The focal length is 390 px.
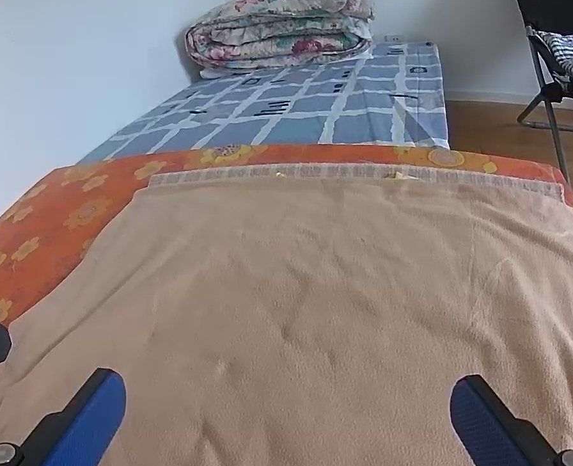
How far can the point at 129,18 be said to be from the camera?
3.885 feet

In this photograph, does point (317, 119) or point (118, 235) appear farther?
point (317, 119)

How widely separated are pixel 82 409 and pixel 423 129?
75.8 centimetres

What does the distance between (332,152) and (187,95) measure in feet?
3.11

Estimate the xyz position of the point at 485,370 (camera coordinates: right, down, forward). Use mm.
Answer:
(164, 110, 279)

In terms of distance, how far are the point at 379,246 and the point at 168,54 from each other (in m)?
1.35

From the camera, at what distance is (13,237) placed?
0.69 m

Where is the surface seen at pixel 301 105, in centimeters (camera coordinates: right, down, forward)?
(3.9, -33.3, 99.0)

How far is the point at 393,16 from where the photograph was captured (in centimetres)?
158.0

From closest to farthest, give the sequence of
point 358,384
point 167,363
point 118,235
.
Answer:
point 358,384
point 167,363
point 118,235

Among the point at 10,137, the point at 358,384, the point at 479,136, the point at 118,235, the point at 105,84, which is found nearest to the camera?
the point at 358,384

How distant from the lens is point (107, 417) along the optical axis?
0.09 m

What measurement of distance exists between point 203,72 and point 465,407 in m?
1.64

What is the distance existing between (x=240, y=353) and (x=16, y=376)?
26.5 centimetres

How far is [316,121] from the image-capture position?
2.848 ft

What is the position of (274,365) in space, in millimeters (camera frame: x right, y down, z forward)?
(-11, 113, 323)

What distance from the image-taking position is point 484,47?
1.50 meters

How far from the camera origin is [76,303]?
16.89 inches

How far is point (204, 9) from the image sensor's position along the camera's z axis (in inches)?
62.91

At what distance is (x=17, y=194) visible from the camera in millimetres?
868

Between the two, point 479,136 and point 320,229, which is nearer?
point 320,229

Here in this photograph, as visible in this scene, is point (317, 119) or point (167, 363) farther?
point (317, 119)

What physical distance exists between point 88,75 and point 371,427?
123.8 cm
